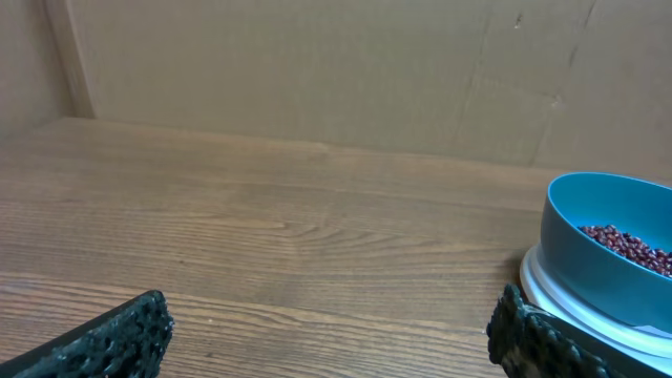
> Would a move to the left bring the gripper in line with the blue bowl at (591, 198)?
no
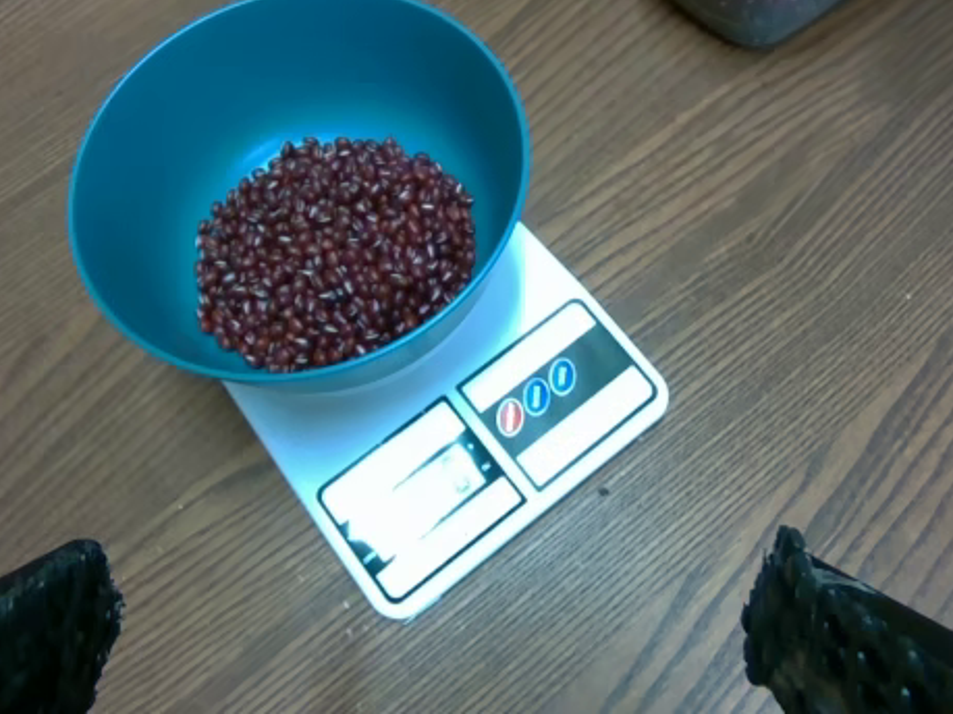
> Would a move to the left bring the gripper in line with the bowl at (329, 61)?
yes
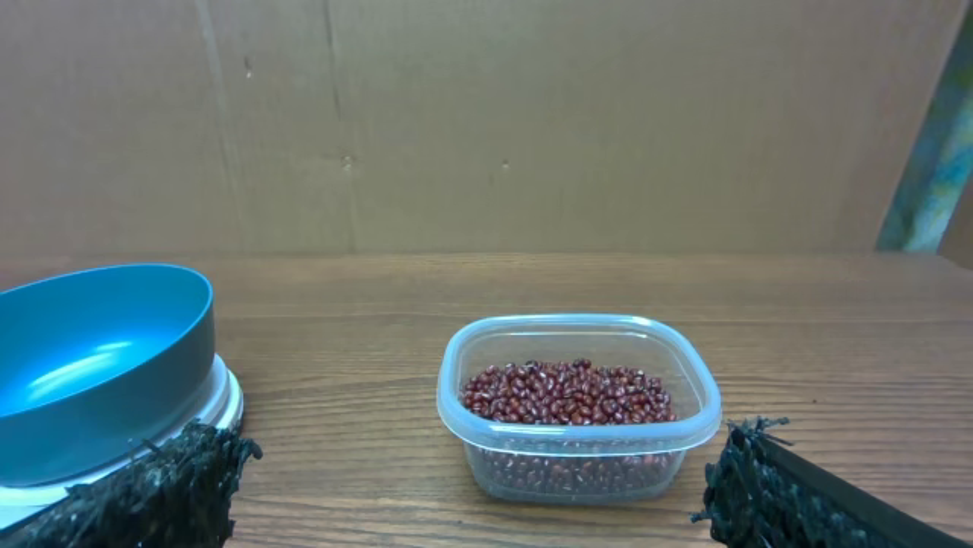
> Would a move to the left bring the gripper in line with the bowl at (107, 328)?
yes
